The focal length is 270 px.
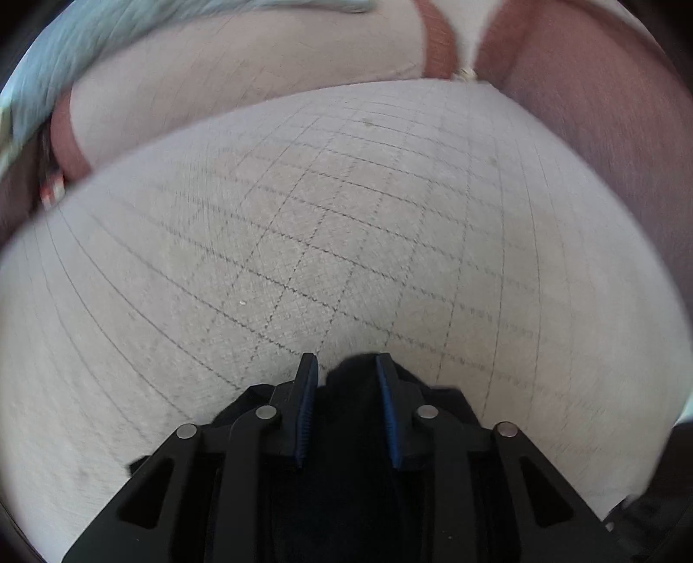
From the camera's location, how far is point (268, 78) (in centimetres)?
29.8

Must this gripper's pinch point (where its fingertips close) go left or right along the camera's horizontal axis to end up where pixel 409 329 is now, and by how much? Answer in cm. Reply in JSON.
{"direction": "right", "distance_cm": 3.8}

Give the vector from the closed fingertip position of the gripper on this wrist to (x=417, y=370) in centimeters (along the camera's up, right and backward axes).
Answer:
(-1.0, 4.1, -1.1)

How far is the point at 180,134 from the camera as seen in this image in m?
0.274

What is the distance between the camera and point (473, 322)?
15.4 centimetres

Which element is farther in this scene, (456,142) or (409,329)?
(456,142)

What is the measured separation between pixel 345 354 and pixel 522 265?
0.490 ft

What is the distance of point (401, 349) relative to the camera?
0.147 meters

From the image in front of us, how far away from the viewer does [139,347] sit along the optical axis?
0.461 ft

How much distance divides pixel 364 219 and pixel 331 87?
30.2 centimetres

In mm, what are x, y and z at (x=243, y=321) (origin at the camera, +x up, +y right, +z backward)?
(-19, -61, -152)

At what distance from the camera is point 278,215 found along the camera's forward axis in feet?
0.619

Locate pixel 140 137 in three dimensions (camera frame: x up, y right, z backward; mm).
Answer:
(246, -329, -279)

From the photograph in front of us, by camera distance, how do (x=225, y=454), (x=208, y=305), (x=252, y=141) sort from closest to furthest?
(x=225, y=454), (x=208, y=305), (x=252, y=141)

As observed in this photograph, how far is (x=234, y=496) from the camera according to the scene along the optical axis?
0.144 ft

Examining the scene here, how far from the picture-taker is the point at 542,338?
146 mm

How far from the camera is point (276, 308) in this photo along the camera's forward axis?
157mm

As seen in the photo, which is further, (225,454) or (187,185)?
(187,185)

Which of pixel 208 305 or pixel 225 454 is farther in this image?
pixel 208 305

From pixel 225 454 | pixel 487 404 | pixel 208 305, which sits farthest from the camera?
pixel 208 305

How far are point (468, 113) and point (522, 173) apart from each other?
13.5 centimetres

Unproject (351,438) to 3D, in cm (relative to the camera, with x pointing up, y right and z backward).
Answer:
(-6.4, 0.3, -10.2)

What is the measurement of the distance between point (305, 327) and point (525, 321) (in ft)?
0.482

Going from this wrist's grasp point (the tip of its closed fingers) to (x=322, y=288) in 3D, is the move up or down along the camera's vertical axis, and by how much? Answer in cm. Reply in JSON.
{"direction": "up", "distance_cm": 3.6}

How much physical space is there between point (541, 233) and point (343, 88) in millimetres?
337

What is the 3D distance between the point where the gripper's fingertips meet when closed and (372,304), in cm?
4.3

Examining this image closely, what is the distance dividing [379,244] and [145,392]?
18.8cm
